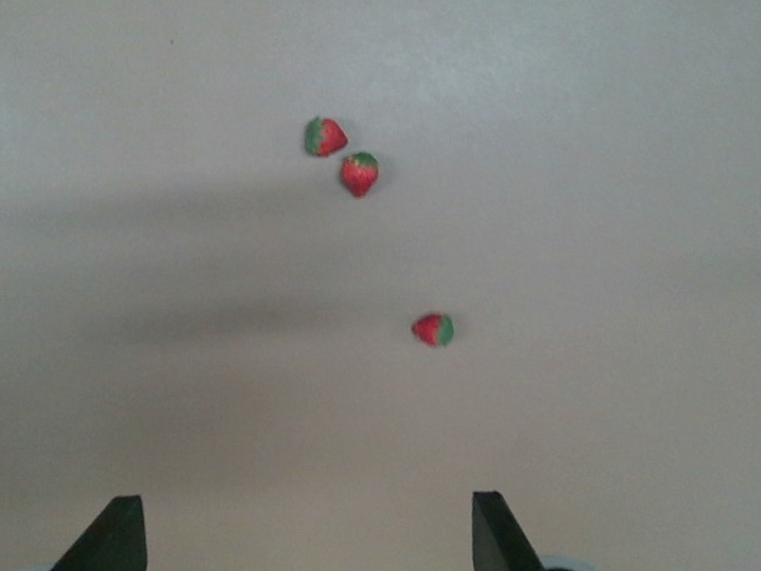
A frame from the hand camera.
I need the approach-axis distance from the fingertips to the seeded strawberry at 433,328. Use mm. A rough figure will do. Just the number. 351
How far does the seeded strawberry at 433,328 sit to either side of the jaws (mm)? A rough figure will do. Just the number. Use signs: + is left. -95
